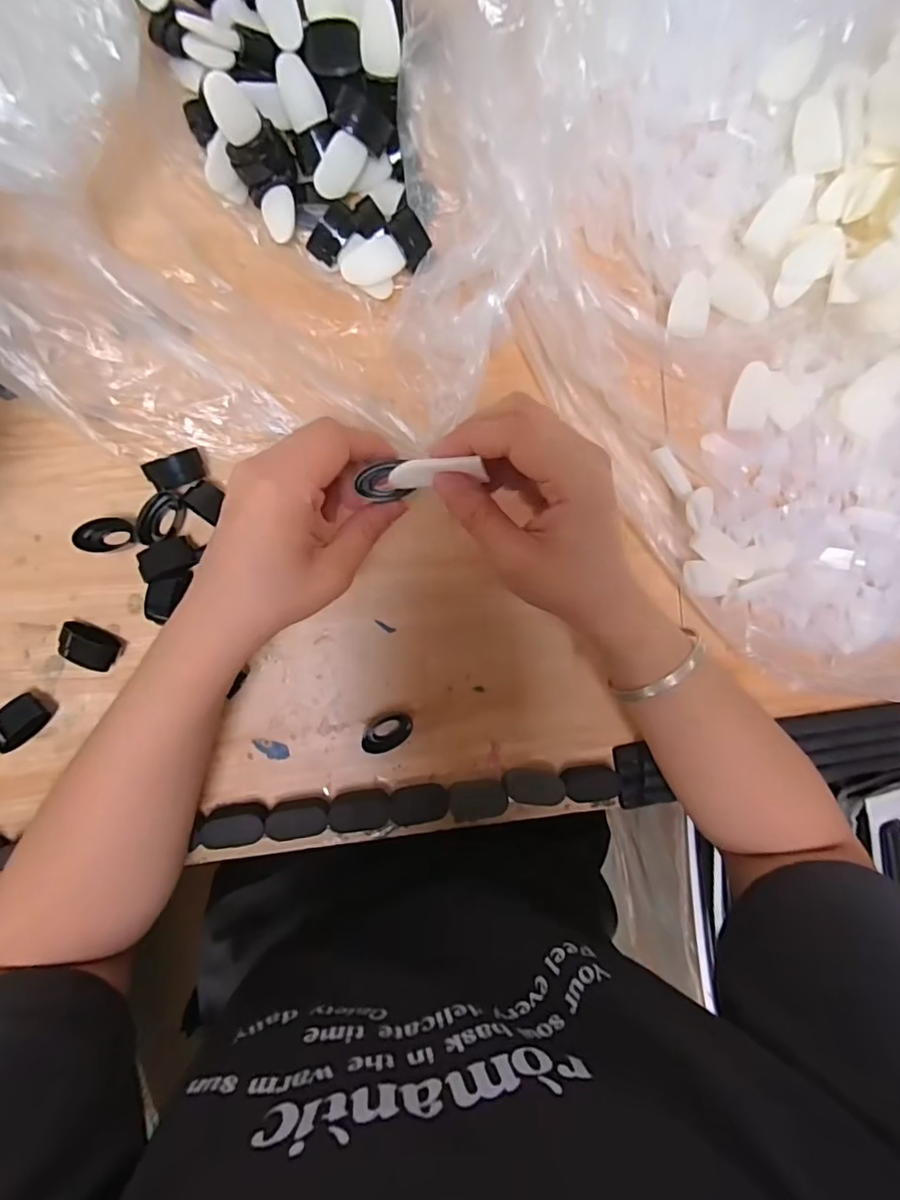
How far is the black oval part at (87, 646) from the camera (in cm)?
32.8
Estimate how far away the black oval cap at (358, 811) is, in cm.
34.5
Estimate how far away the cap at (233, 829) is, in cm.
33.8
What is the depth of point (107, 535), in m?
0.322
